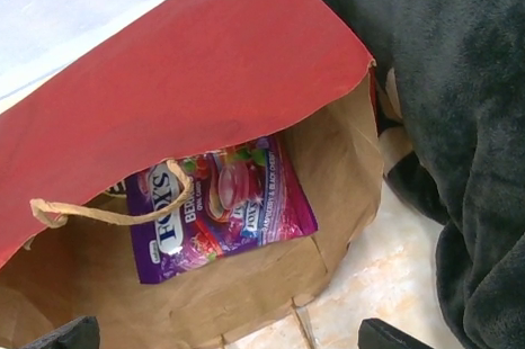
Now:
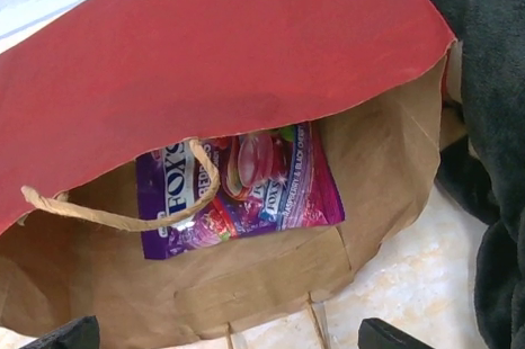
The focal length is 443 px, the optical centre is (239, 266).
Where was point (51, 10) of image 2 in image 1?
[47, 70]
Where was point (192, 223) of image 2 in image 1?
[181, 247]
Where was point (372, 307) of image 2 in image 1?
[348, 309]
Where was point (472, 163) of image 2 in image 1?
[422, 172]
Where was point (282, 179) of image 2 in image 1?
[258, 199]
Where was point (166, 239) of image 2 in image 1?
[159, 264]
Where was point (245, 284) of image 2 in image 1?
[232, 298]
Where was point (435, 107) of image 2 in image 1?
[371, 117]
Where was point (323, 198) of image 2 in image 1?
[297, 213]
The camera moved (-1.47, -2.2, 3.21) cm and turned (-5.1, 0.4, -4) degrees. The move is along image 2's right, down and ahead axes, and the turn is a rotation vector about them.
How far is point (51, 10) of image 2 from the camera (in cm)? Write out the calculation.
In image 1: (47, 70)
Lens distortion: small
Corrected for the turn = (47, 70) rotated by (5.1, -0.4, 4) degrees = (51, 6)
Shift in y = 6 − 10 = -4 px, too small to triangulate
Depth by eye ≈ 58.7 cm
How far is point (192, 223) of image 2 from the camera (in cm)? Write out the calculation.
In image 1: (181, 247)
Lens distortion: small
Corrected for the turn = (181, 247) rotated by (5.1, -0.4, 4) degrees = (180, 203)
Shift in y = 203 − 223 = -20 px
Pixels from centre = 203 − 266 = -63 px
Depth = (focal length × move down − pixels from centre × move ahead) / shift = (443 × (-2.2) − (-63) × 3.21) / (-20) = (-974.6 − (-202.23)) / (-20) = -772.37 / (-20) = 38.6 cm
